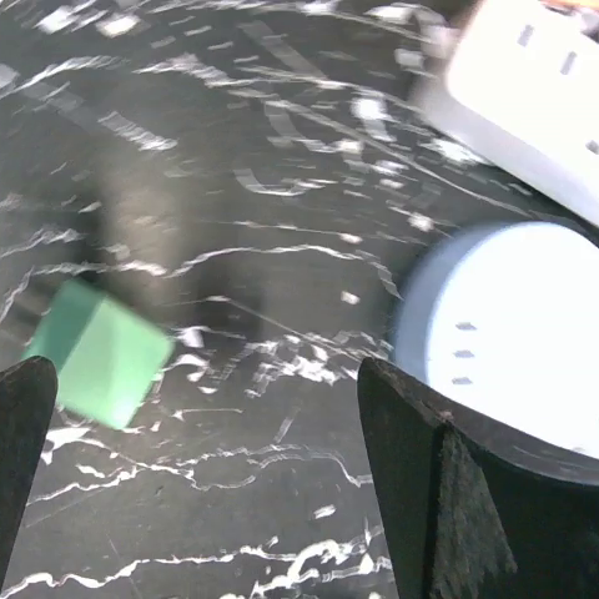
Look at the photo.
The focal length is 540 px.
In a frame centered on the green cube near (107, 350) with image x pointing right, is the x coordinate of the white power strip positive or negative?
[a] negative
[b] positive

b

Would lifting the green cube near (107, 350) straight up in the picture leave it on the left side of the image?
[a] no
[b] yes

b

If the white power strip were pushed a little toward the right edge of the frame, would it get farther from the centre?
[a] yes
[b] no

a

